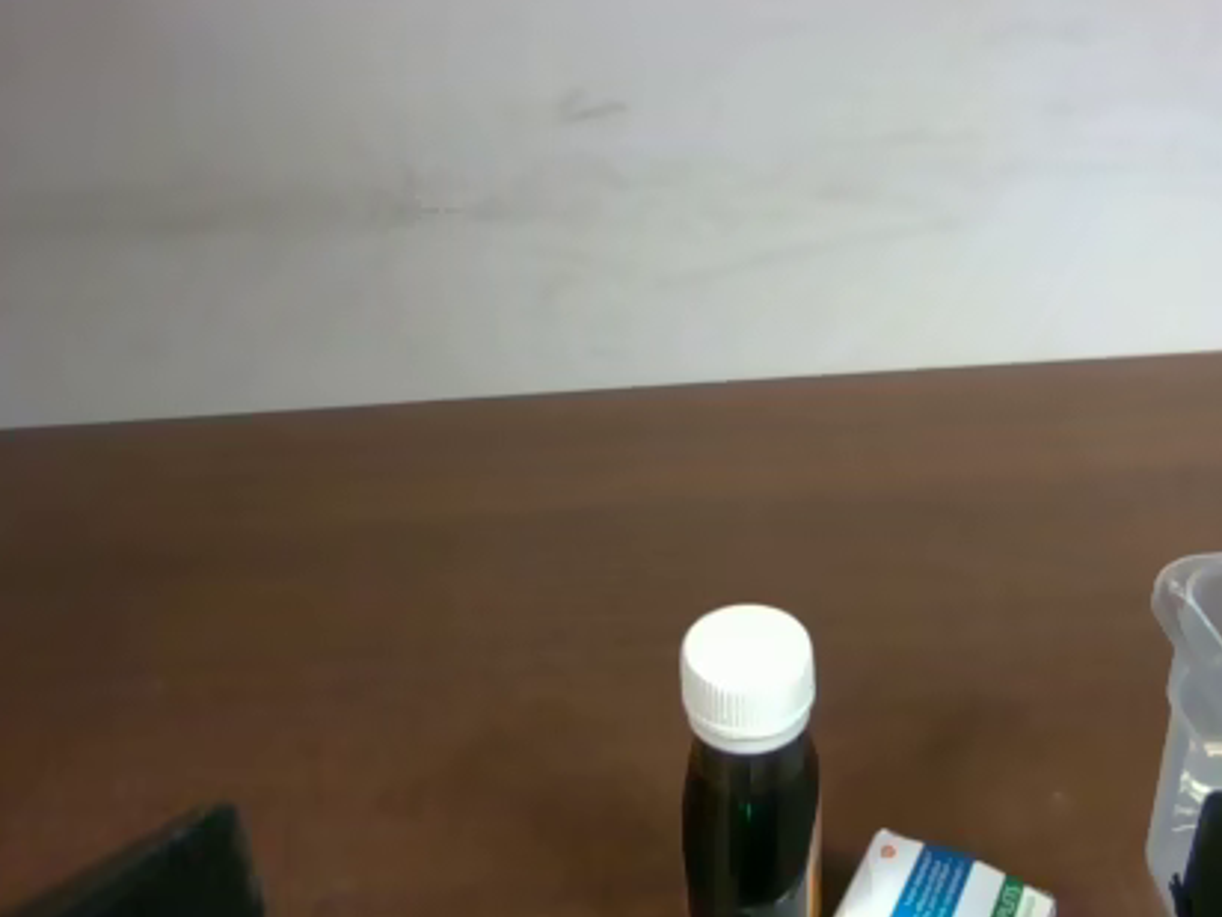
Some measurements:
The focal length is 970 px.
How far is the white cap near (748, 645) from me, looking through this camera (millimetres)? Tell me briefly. The depth of the white cap near (748, 645) is 215 millimetres.
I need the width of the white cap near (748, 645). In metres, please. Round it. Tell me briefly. To fit around the white cap near (748, 645), the fingers should spread 0.03 metres.
